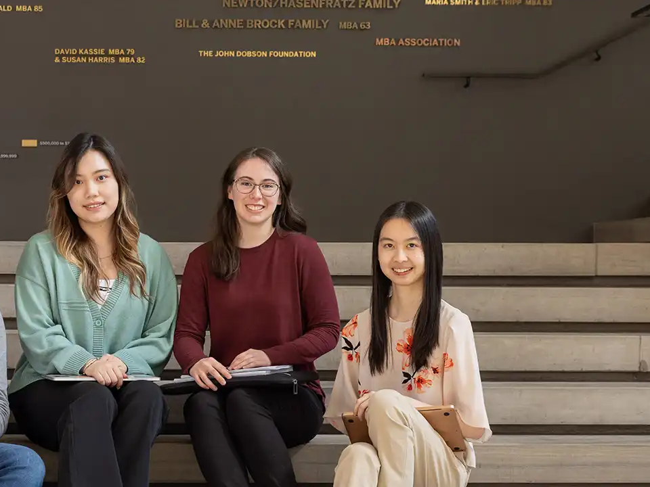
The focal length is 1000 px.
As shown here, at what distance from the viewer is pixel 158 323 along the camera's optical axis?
2.68 metres

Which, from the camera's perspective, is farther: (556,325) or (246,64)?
(246,64)

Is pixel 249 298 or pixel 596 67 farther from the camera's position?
pixel 596 67

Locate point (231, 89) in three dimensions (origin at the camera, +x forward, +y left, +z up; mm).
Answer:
(5829, 547, 900)

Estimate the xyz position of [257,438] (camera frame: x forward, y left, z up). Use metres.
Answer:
(2.39, 0.16, -0.47)

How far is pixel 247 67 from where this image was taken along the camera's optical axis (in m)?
5.83

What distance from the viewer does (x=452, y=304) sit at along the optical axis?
3621 millimetres

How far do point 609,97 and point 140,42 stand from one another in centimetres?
273

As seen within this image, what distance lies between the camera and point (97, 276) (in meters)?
2.61

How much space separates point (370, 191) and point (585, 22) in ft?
5.07

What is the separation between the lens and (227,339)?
2.73 m

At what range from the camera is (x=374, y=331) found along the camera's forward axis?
2.51 metres

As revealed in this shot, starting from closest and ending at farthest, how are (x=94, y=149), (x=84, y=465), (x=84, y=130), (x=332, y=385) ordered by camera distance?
(x=84, y=465)
(x=94, y=149)
(x=332, y=385)
(x=84, y=130)

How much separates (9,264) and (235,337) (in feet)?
4.23

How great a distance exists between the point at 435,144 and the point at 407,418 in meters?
3.93

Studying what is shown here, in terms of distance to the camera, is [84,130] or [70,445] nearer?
[70,445]

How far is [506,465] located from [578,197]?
11.1ft

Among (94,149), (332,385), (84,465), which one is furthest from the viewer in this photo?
(332,385)

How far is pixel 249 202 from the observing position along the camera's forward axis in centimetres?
270

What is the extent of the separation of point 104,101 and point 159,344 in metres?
3.40

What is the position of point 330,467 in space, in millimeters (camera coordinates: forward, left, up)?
(2843, -13, -629)

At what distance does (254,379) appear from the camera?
246cm

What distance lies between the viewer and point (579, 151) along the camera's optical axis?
20.0ft
